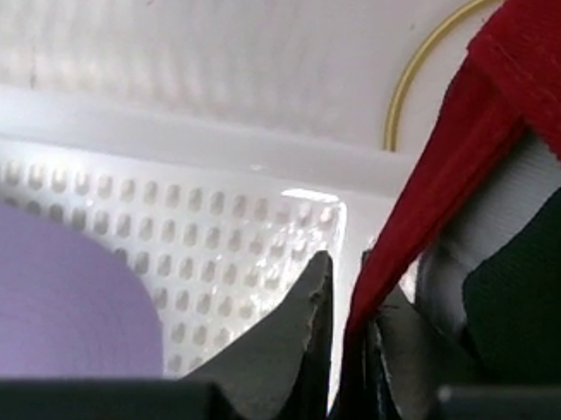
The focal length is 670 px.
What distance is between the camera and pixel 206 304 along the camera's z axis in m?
0.31

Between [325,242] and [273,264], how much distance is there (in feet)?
0.08

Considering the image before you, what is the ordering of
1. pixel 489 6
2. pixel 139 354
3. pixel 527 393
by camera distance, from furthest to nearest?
pixel 139 354, pixel 489 6, pixel 527 393

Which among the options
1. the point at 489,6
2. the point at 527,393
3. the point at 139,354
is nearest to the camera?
the point at 527,393

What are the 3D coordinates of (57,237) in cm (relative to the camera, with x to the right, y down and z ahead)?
(-9.2, 1.1, 29.2)

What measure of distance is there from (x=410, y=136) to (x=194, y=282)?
116 mm

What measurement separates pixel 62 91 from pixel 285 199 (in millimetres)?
103

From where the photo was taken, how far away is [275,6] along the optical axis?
273 millimetres

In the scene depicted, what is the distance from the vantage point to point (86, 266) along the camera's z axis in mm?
295

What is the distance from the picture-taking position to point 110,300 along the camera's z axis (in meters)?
0.30

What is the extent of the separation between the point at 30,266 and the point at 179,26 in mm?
115

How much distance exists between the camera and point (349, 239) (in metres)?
0.29

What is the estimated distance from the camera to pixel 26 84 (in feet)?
0.94

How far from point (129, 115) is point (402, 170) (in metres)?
0.08

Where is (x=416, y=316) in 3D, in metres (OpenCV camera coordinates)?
(0.021, 0.017, 0.105)

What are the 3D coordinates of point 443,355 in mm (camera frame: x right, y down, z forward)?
(22, 19, 88)

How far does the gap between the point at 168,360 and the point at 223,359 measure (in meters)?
0.23

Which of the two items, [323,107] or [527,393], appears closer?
[527,393]

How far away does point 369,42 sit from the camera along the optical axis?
275 millimetres

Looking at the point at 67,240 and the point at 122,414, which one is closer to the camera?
the point at 122,414

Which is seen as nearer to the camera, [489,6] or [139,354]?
[489,6]

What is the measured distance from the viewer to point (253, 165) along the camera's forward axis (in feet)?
0.61

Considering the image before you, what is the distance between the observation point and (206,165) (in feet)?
0.62
